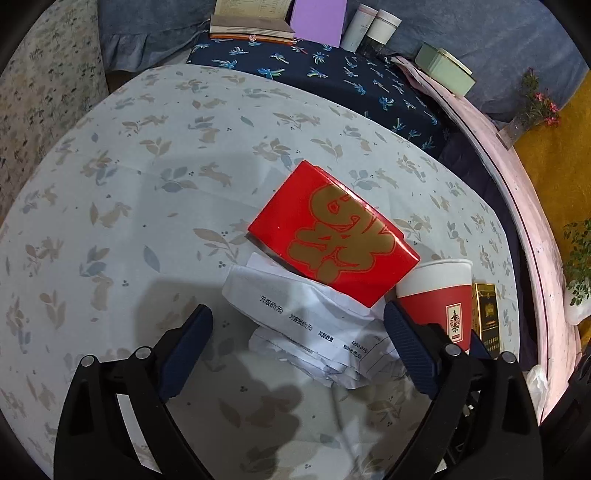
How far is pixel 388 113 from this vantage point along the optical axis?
44.1 cm

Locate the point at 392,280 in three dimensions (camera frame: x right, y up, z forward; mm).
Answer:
(57, -24, 125)

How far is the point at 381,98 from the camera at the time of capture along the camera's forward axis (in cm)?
40.0

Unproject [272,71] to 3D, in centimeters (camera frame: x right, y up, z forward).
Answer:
(-4.1, 29.4, 31.4)

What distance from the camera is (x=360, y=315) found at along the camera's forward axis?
117 mm

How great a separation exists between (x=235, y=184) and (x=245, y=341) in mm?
110

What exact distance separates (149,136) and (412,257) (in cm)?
23.0

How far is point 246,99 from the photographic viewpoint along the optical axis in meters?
0.215

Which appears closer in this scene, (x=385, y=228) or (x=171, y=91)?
(x=385, y=228)

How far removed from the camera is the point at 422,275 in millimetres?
134

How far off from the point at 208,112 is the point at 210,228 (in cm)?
13.5

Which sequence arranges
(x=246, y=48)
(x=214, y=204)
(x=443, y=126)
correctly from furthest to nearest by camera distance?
(x=443, y=126) → (x=246, y=48) → (x=214, y=204)

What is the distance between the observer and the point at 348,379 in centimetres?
11.4

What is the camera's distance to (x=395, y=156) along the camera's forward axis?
0.241 metres

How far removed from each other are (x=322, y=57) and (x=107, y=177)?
526mm

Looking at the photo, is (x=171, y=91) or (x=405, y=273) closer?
(x=405, y=273)

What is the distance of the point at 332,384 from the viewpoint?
118 mm

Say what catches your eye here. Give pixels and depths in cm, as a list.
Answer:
- red box [332, 233]: 12.5 cm
- table [111, 207]: 12.3 cm
